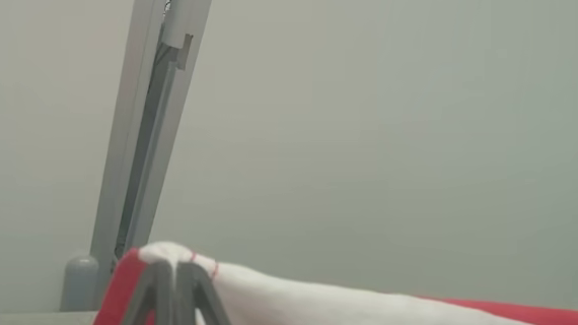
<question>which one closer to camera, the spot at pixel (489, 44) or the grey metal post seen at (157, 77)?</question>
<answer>The grey metal post seen at (157, 77).</answer>
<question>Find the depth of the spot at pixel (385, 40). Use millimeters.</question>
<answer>640 mm.</answer>
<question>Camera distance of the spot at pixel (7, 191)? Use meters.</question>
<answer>0.480 m.</answer>
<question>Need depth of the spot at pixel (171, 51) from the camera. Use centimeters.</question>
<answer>52.9 cm.</answer>
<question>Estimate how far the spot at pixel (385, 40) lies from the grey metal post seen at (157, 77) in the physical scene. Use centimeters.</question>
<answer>27.4 cm.</answer>
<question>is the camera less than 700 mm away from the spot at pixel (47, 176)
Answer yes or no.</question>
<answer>Yes.</answer>
